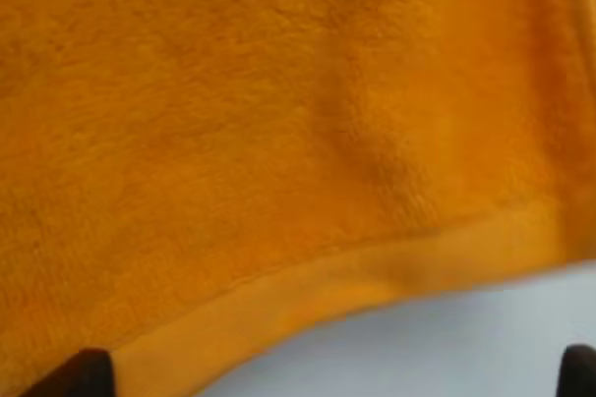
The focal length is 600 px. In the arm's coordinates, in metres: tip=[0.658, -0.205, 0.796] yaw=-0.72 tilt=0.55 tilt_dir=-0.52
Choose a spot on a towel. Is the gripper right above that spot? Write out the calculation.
Towel: at (207, 231)
Spot straight below the gripper: (268, 312)
Offset right in the picture ≈ -0.009 m
Offset up in the picture ≈ 0.018 m
Picture right, in the arm's axes = (cos(yaw), sin(yaw)) = (cos(-0.72), sin(-0.72)) = (0.752, -0.659)
Picture up, in the arm's axes = (-sin(yaw), cos(yaw)) = (0.659, 0.752)
Move = offset right × picture right + offset up × picture up = -0.009 × (0.752, -0.659) + 0.018 × (0.659, 0.752) = (0.005, 0.019) m
New position = tip + move = (0.658, -0.205) + (0.005, 0.019) = (0.663, -0.186) m
Length of the move = √(0.005² + 0.019²) = 0.01965 m
Lined up (within 0.02 m)? 0.01965 < 0.02, so yes
